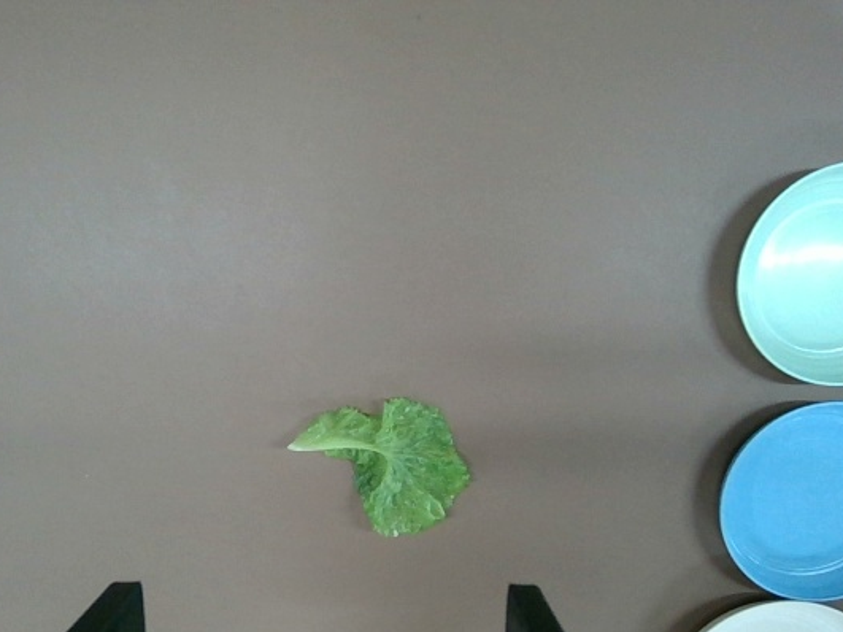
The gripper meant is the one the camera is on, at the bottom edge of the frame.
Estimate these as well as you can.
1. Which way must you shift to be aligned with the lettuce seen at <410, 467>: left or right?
Right
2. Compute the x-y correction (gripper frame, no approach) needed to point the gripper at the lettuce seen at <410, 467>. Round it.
Right by 2 in, then down by 2 in
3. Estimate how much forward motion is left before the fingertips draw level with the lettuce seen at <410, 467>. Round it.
Roughly 17 in
